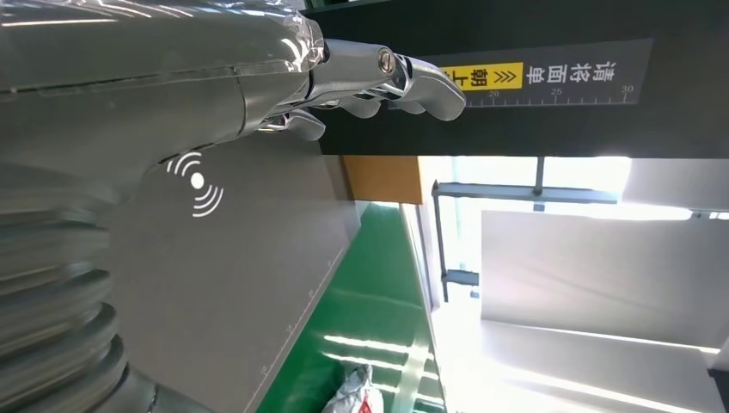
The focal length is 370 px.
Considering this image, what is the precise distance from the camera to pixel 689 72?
0.261 metres

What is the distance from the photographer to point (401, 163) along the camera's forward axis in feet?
1.637

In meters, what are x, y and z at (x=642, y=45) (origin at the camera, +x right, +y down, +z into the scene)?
(0.198, -0.118, 0.262)

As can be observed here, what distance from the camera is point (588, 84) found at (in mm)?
290

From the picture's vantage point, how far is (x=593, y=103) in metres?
0.297

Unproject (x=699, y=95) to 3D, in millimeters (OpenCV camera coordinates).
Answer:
(242, -83, 267)

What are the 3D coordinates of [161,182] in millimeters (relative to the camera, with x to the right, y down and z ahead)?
(-132, -17, 236)

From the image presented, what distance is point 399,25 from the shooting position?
0.321 meters

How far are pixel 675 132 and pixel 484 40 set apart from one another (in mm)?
165

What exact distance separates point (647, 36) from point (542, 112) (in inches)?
3.33

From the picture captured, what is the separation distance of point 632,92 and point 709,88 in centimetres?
4.5

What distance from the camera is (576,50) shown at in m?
0.279

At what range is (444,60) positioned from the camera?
323 millimetres

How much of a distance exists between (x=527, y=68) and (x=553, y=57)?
20mm

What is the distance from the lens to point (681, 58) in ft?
0.848

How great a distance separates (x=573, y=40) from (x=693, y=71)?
0.083m

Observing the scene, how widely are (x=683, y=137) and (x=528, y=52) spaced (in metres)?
0.137

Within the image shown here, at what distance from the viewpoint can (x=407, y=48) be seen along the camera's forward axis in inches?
12.98
